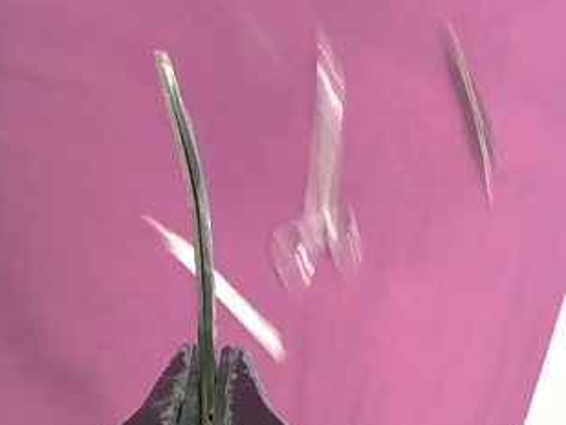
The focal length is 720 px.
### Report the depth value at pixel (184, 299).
332 mm.

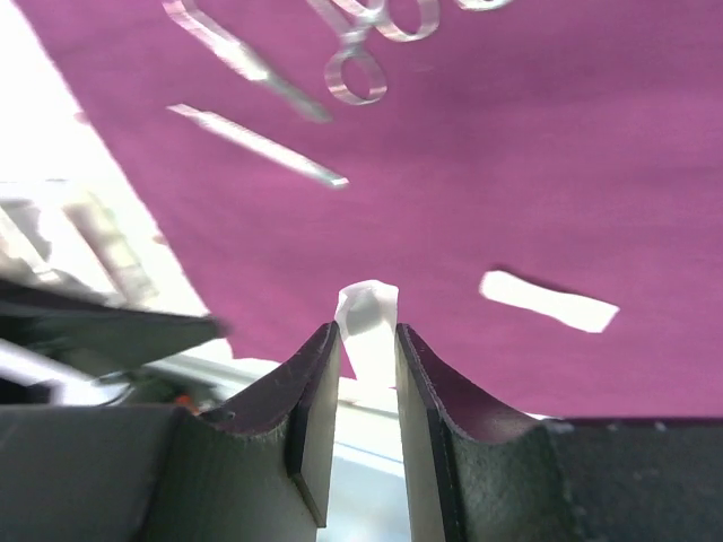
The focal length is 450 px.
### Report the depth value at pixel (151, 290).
454 mm.

